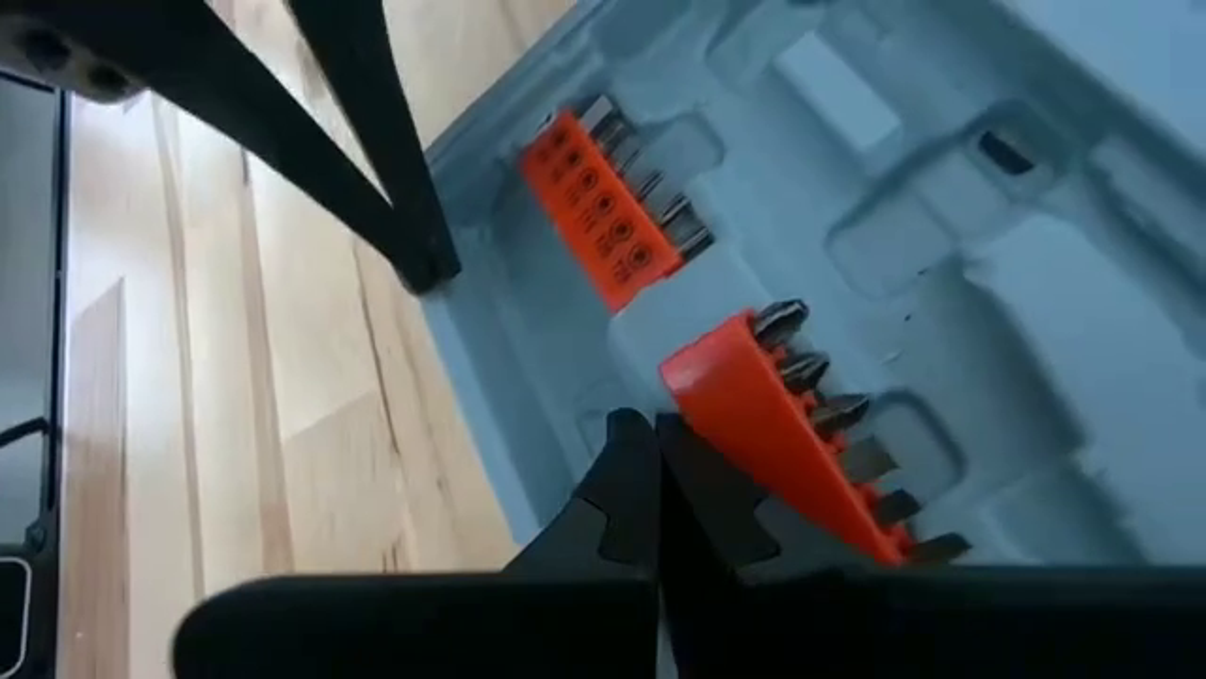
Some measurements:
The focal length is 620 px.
> Is the orange bit holder seen at (626, 253) too wide for fingers limited to a 3.7 centimetres opening?
No
> Does the red bit holder seen at (743, 412) need to move down or up in the image so that it reaches the orange bit holder seen at (626, 253)?
Up
